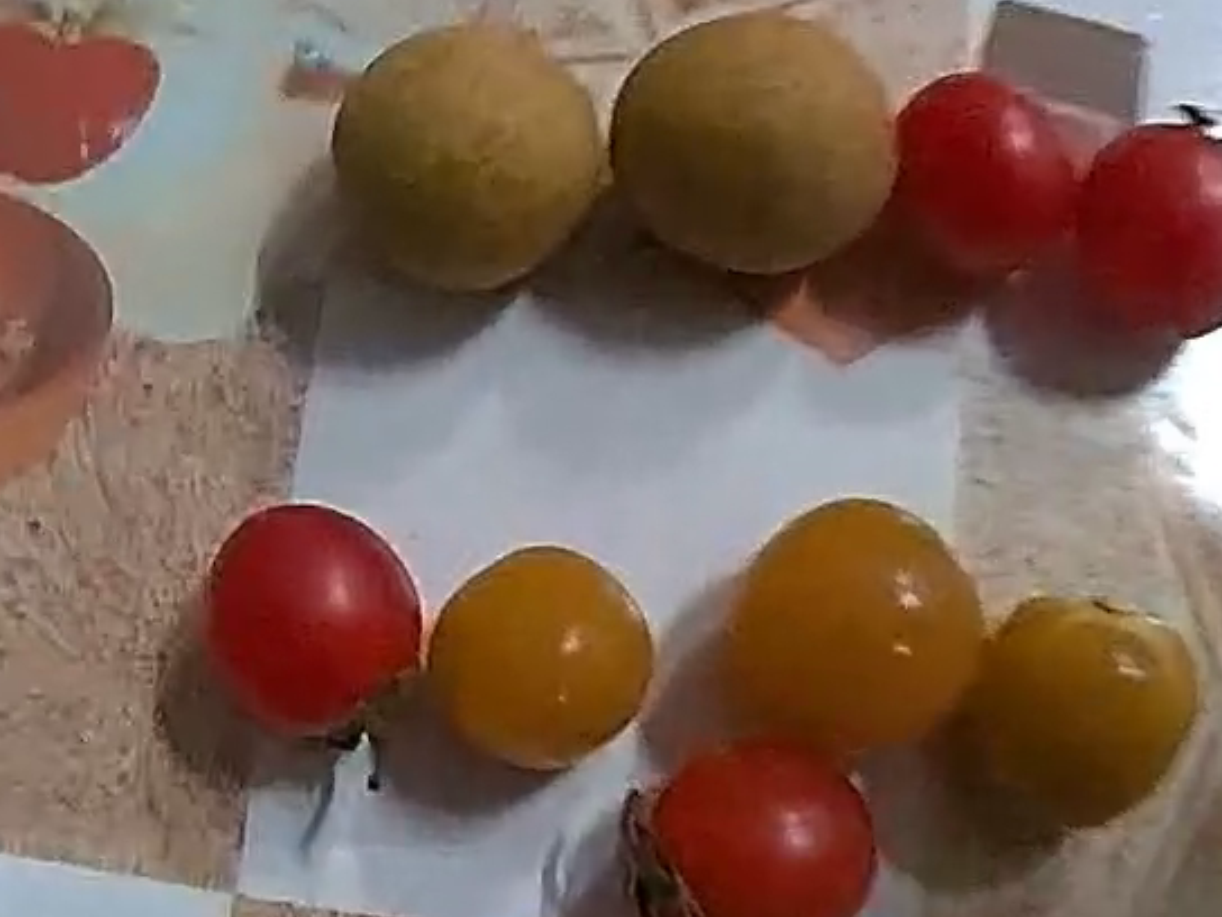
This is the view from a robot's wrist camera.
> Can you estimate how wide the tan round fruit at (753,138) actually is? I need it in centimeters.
2.6 centimeters.
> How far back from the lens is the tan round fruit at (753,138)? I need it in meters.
0.121 meters.
